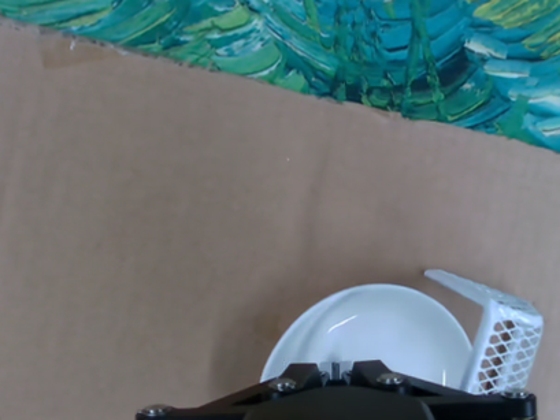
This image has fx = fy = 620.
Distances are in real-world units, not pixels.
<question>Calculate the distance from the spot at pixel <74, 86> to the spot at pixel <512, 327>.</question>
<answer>About 197 mm</answer>
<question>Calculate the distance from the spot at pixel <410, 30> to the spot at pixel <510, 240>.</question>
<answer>About 113 mm</answer>
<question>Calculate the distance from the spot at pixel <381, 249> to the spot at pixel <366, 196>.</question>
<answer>About 26 mm</answer>
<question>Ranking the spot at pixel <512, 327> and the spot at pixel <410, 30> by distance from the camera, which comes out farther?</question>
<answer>The spot at pixel <410, 30></answer>
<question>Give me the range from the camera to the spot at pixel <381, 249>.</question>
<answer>About 287 mm</answer>
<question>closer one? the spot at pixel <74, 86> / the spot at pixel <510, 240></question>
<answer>The spot at pixel <74, 86></answer>
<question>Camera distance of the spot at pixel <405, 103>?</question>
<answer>About 286 mm</answer>
